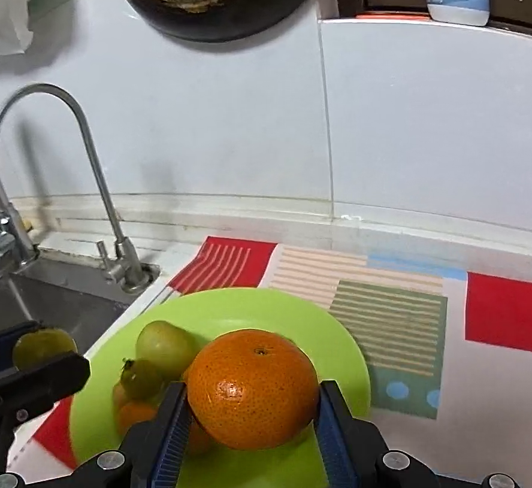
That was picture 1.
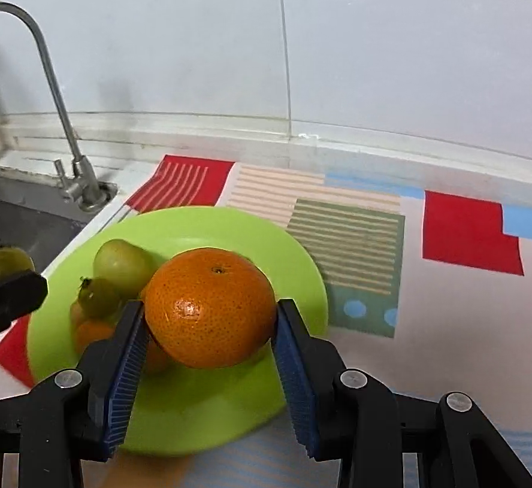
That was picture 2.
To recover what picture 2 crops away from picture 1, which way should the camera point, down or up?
Up.

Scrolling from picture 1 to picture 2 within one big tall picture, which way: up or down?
Down.

